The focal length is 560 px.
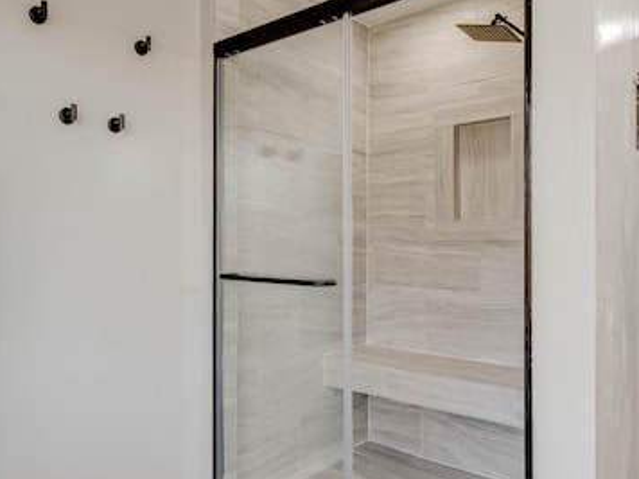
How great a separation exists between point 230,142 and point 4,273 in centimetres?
107

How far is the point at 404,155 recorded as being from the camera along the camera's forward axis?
3191 millimetres

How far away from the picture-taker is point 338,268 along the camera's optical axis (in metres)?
2.29

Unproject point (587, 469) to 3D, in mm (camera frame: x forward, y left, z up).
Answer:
(1427, -648, -563)

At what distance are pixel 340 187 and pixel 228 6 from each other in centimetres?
95

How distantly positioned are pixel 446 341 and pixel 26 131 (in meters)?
2.24

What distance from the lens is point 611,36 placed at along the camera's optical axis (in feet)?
5.13

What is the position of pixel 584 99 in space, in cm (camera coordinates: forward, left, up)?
(145, -64, 34)

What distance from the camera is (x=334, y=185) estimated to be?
2.30 meters

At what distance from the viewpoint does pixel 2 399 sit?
5.72ft

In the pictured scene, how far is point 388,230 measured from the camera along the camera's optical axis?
3.26 m

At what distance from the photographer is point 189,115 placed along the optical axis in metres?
2.37

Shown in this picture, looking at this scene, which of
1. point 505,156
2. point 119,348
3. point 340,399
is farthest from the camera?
point 505,156

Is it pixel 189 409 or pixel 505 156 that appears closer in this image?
pixel 189 409

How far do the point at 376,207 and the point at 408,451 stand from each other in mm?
1392

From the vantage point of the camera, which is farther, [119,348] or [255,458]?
[255,458]

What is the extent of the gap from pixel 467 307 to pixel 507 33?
1.33 metres

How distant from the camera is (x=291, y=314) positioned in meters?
2.52

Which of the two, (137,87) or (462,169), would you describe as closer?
(137,87)

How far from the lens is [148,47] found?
7.07ft

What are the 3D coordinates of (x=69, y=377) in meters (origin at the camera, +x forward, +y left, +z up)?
(1.93, 0.91, -0.50)

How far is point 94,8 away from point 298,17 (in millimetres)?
759

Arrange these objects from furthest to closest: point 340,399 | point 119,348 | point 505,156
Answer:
1. point 505,156
2. point 340,399
3. point 119,348
